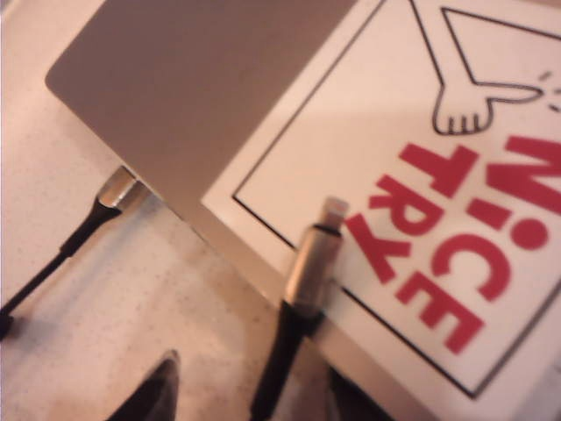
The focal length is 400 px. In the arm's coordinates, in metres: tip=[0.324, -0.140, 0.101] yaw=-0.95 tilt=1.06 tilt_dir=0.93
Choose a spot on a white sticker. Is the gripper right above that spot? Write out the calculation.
White sticker: pixel (421, 174)
Spot straight below the gripper: (289, 379)
Error right in the image ≈ 0.045 m
Error up in the image ≈ 0.042 m
Image right, in the arm's axes = (cos(yaw), sin(yaw)) = (cos(-0.95), sin(-0.95)) = (0.582, -0.813)
Image up, in the arm's axes = (-sin(yaw), cos(yaw)) = (0.813, 0.582)
Move = error right * image right + error up * image up = 0.045 * (0.582, -0.813) + 0.042 * (0.813, 0.582) = (0.060, -0.012) m
New position = tip + move = (0.324, -0.140) + (0.060, -0.012) = (0.384, -0.152) m
Length of the move = sqrt(0.060^2 + (-0.012)^2) = 0.061 m
Lined up (within 0.02 m)? 0.061 >= 0.02, so no
